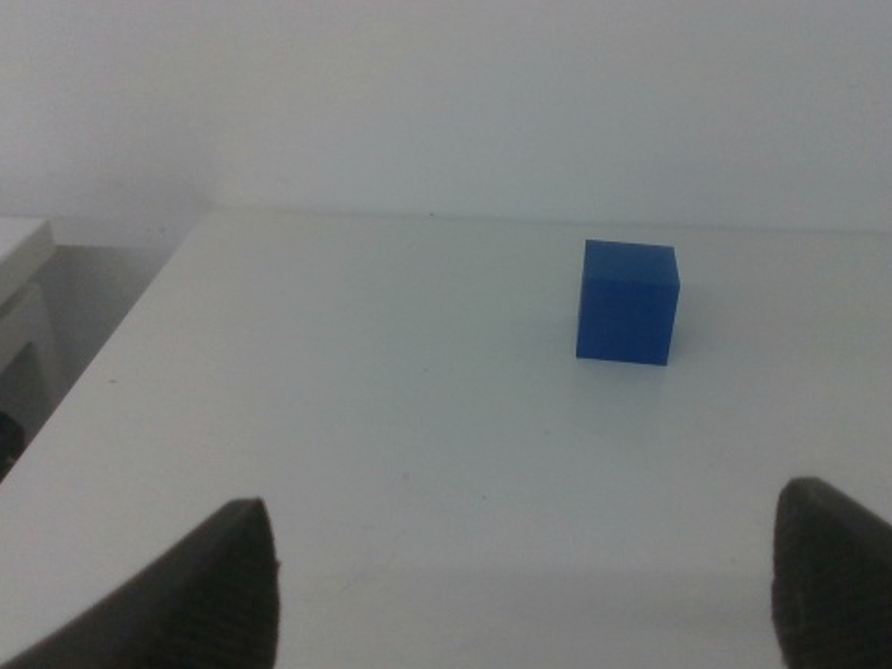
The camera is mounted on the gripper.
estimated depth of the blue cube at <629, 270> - 44.8 cm.
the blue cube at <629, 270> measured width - 5.0 cm.
